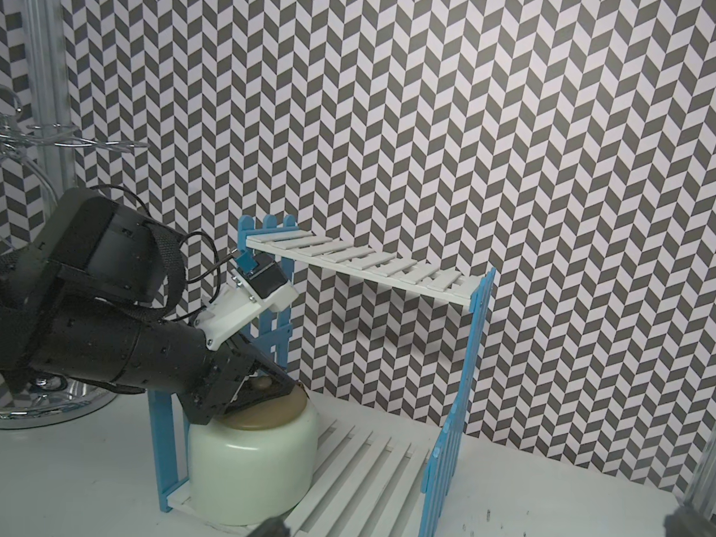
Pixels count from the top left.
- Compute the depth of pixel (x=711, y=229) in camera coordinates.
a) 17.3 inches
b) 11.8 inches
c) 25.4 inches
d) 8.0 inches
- a
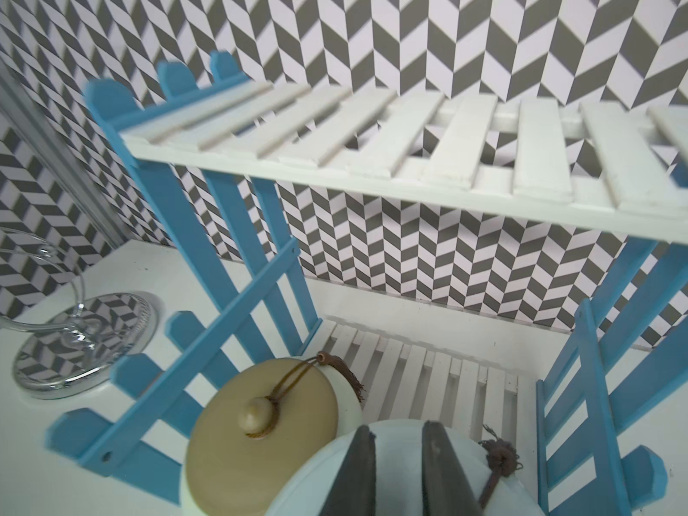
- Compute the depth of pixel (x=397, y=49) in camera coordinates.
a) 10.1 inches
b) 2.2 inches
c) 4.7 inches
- a
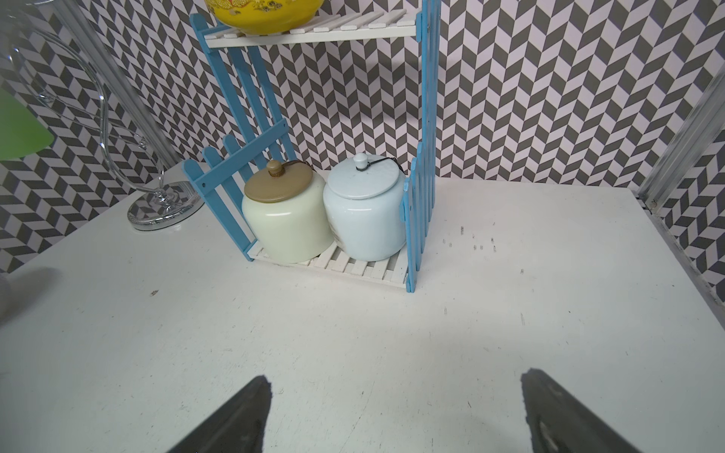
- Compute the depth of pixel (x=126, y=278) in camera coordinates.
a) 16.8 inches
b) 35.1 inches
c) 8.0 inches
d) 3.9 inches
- a
